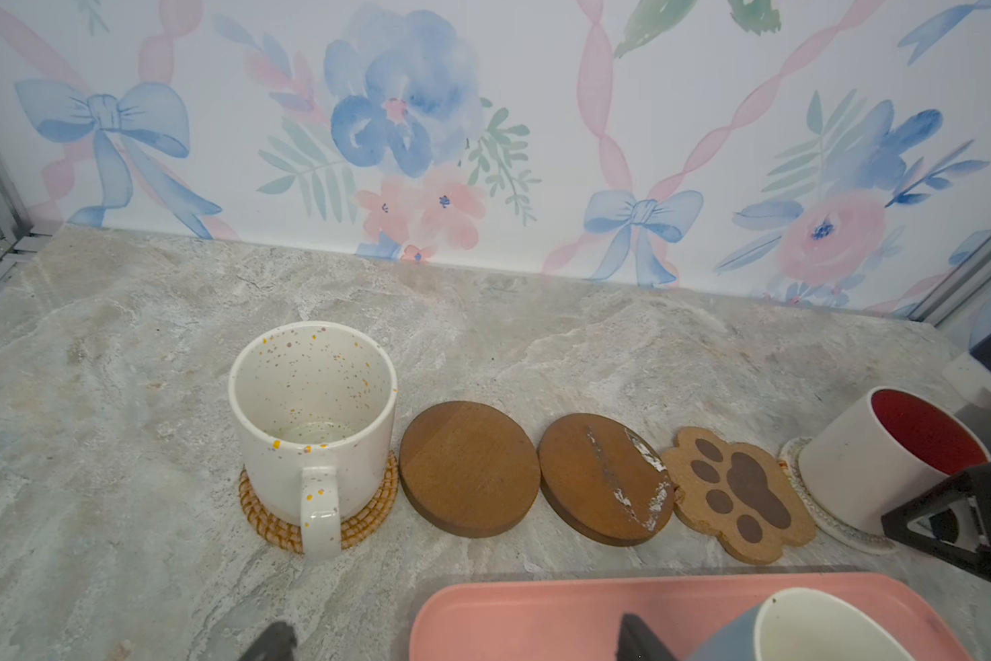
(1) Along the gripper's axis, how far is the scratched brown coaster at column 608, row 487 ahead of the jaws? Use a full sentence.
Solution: Counting only the direction the gripper points, the scratched brown coaster at column 608, row 487 is ahead of the jaw tips by 8.3 in.
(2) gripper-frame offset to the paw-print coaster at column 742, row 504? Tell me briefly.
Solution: You'd move 9.3 in right, 6.3 in down and 8.7 in forward.
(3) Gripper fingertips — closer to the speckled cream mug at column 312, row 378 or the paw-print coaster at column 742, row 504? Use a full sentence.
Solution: Between the speckled cream mug at column 312, row 378 and the paw-print coaster at column 742, row 504, my fingertips are closest to the speckled cream mug.
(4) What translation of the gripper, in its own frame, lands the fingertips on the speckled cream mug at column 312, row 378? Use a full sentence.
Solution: It's 3.6 in left, 1.8 in down and 8.1 in forward in the gripper's frame.
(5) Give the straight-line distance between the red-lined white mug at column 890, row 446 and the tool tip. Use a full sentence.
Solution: The straight-line distance between the gripper tips and the red-lined white mug at column 890, row 446 is 15.4 in.
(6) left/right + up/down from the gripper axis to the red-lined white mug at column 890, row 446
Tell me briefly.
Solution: Shift 12.5 in right and 3.8 in down.
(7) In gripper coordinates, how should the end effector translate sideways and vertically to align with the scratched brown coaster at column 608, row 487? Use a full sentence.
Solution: It's 4.8 in right and 5.4 in down in the gripper's frame.
